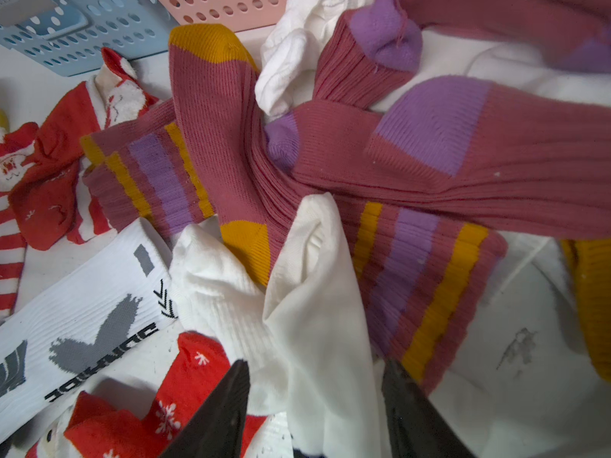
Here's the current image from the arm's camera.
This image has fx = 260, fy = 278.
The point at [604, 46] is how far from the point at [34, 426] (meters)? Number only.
0.455
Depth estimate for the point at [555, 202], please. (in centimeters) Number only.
10.3
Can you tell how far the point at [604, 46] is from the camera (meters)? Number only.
0.117
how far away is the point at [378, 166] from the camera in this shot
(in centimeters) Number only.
14.9
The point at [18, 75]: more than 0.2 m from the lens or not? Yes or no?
Yes.
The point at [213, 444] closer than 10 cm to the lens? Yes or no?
Yes.
